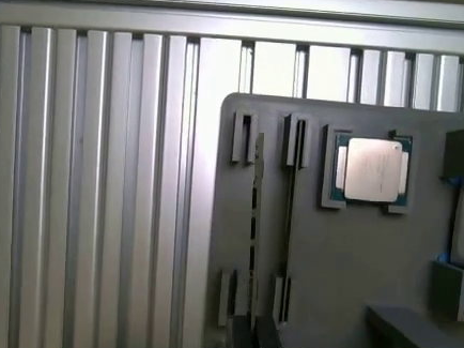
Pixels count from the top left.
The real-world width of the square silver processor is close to four centimetres.
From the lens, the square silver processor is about twenty-eight centimetres away.
